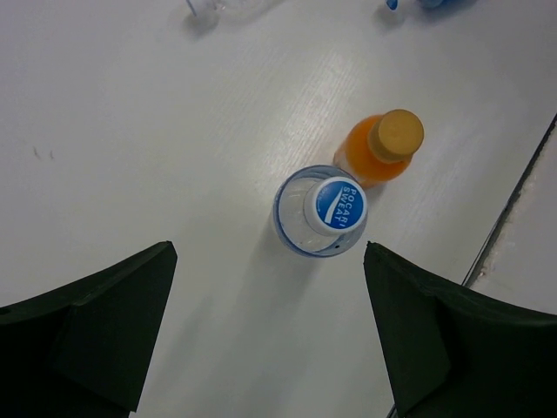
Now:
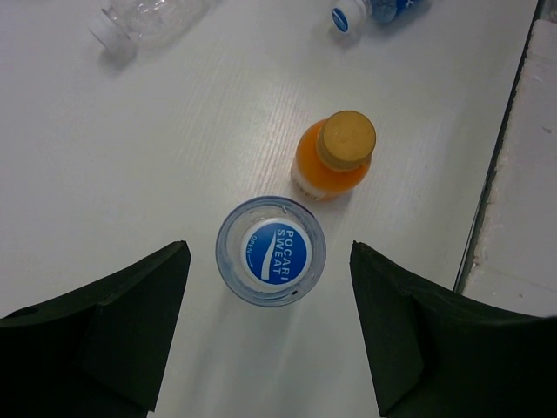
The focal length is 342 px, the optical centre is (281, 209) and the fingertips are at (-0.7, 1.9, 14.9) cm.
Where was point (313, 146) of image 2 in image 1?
[365, 135]
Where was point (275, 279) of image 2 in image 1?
[334, 224]
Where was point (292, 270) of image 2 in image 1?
[350, 220]
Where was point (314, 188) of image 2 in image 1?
[355, 173]
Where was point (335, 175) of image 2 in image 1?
[378, 165]
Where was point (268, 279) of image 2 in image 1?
[330, 222]
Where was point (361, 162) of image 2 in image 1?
[404, 158]
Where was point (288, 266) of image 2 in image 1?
[347, 216]
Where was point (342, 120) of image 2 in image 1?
[398, 117]
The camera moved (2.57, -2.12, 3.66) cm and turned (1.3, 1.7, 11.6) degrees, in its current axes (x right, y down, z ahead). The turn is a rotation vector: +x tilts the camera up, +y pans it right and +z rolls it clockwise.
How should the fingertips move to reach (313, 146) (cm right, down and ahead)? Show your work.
Match in image 1: (365, 135)
Lens distortion: small
Corrected for the turn = (365, 135) rotated by (-1.3, -1.7, -11.6) degrees = (338, 129)
Parallax in x = 338 - 313 = 25 px
Pixels from centre = 338 - 281 = 57 px
Depth = (focal length · move right - pixels from centre · move ahead) / parallax = (342 · 2.57 - 57 · 3.66) / 25 = (878.94 - 208.62) / 25 = 670.32 / 25 = 26.8 cm
Right of the camera = (x - centre x) · depth / focal length = (313 - 281) · 26.8 / 342 = 2.5 cm
Down from the camera = (y - centre y) · depth / focal length = (146 - 209) · 26.8 / 342 = -4.9 cm
From the fingertips = (right, down, depth) - fingertips = (2.5, -4.9, 26.8) - (-0.7, 1.9, 14.9) = (3.2, -6.8, 11.9) cm
Between the fingers? no
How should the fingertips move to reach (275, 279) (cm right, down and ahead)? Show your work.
Match in image 1: (334, 224)
Lens distortion: small
Corrected for the turn = (334, 224) rotated by (-1.3, -1.7, -11.6) degrees = (326, 222)
Parallax in y = 222 - 279 = -57 px
Pixels from centre = 222 - 209 = 13 px
Depth = (focal length · move down - pixels from centre · move ahead) / parallax = (342 · (-2.12) - 13 · 3.66) / (-57) = (-725.04 - 47.58) / (-57) = -772.62 / (-57) = 13.6 cm
Right of the camera = (x - centre x) · depth / focal length = (275 - 281) · 13.6 / 342 = -0.2 cm
Down from the camera = (y - centre y) · depth / focal length = (279 - 209) · 13.6 / 342 = 2.8 cm
From the fingertips = (right, down, depth) - fingertips = (-0.2, 2.8, 13.6) - (-0.7, 1.9, 14.9) = (0.5, 0.9, -1.3) cm
Between the fingers? yes
